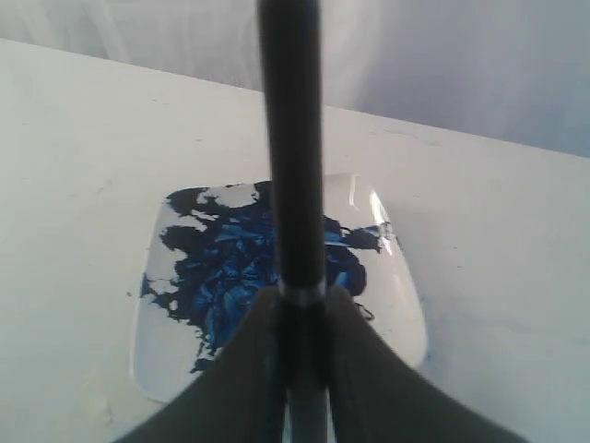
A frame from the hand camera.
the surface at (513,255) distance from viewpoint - 45 cm.
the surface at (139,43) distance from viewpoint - 88 cm.
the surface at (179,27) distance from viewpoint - 80 cm.
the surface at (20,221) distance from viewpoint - 52 cm.
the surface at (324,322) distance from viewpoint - 10 cm.
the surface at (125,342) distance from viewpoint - 40 cm.
